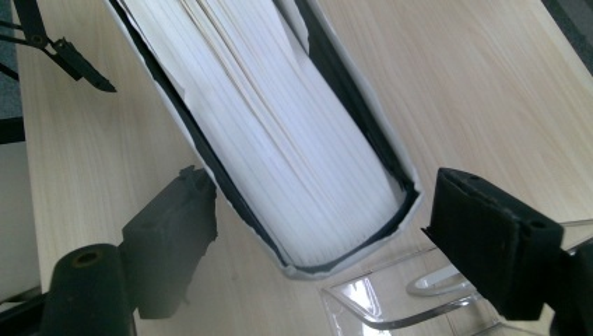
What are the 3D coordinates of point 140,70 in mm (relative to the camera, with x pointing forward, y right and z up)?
(311, -160, 100)

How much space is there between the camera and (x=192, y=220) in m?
0.077

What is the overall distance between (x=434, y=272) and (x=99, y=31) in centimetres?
41.2

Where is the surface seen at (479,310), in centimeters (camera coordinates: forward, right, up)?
(26.7, 16.2, -12.6)

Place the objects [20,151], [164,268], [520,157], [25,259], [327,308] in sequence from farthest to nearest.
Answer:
[20,151] → [25,259] → [520,157] → [327,308] → [164,268]

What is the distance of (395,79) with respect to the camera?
1.075 feet

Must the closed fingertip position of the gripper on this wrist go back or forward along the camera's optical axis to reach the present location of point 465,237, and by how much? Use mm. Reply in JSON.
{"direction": "back", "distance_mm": 31}

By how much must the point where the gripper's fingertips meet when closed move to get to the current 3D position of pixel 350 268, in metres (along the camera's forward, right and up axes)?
(0.157, 0.039, -0.082)

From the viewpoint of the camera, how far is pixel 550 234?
0.062m

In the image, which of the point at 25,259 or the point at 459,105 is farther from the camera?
the point at 25,259

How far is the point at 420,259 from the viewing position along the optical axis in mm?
276

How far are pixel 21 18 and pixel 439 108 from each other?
342mm

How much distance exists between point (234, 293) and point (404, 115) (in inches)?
9.37

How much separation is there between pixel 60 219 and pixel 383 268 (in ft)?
0.947

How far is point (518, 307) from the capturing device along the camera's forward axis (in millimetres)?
68

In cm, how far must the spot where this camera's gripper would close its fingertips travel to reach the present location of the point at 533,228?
6.5

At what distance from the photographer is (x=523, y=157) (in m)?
0.311

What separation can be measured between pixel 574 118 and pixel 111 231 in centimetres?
48.2

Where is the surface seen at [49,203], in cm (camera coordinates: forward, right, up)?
(26.7, -21.8, -3.2)

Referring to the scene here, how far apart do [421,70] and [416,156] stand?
0.333ft

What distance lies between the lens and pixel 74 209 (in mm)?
268

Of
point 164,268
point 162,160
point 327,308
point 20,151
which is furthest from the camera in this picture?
point 20,151

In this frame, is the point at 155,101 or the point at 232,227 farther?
the point at 155,101

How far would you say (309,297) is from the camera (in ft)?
0.856

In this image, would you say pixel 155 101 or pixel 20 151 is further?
pixel 20 151

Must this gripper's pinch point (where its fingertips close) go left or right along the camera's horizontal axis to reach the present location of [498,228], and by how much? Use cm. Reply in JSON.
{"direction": "right", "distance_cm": 3.8}

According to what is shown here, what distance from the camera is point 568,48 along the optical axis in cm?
35.6
